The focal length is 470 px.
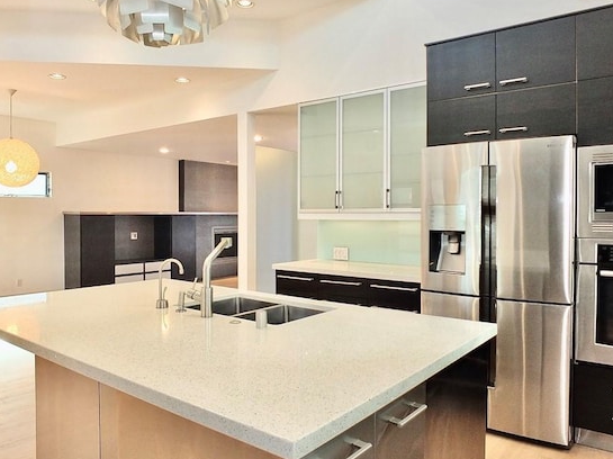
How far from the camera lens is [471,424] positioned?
1.84 meters

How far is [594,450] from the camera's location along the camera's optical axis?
2.65 metres

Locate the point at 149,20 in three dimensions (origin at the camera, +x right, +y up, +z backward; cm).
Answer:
(-55, 73, -163)

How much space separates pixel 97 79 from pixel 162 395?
15.1 ft

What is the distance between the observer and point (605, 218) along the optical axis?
253 cm

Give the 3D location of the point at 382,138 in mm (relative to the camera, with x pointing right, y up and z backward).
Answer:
(614, 729, -3769)

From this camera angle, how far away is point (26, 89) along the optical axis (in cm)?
525

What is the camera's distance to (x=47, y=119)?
7.06 m

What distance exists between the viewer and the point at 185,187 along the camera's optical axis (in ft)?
29.5

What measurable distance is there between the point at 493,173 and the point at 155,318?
205 cm

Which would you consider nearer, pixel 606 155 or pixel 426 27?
pixel 606 155

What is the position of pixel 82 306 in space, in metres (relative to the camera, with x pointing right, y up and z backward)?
(-1.10, -0.38, -2.28)

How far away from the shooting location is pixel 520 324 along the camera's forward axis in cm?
275

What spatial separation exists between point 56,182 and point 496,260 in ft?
22.6

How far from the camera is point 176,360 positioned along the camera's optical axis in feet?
4.68

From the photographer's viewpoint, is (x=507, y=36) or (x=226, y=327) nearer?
(x=226, y=327)

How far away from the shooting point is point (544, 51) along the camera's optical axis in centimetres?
273

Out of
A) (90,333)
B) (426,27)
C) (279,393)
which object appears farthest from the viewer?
(426,27)

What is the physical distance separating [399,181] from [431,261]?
86cm

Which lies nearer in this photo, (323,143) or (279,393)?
(279,393)

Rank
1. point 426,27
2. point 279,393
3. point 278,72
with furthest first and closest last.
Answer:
point 278,72, point 426,27, point 279,393

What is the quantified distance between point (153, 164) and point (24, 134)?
219cm

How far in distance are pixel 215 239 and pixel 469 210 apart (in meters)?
7.15
